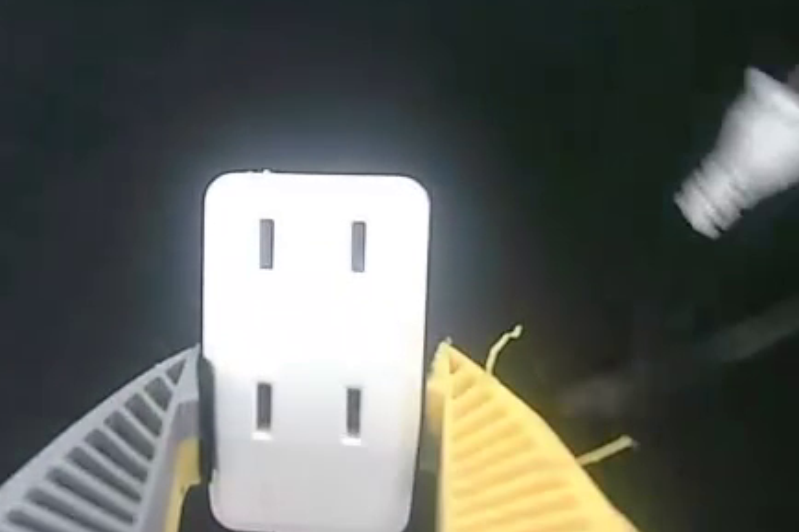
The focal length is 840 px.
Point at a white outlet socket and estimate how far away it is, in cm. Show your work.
Pixel: (315, 291)
Endpoints: (204, 369), (422, 378)
Apparent size = sqrt((422 - 204)^2 + (378 - 369)^2) = 218 px
True size: about 3.3 cm
Distance from the camera = focal length * true size / apparent size = 840 * 3.3 / 218 = 12.7 cm
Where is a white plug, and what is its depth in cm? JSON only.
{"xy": [781, 142], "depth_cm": 20.6}
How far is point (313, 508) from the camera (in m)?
0.126
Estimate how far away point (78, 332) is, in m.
0.230
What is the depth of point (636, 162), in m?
0.205
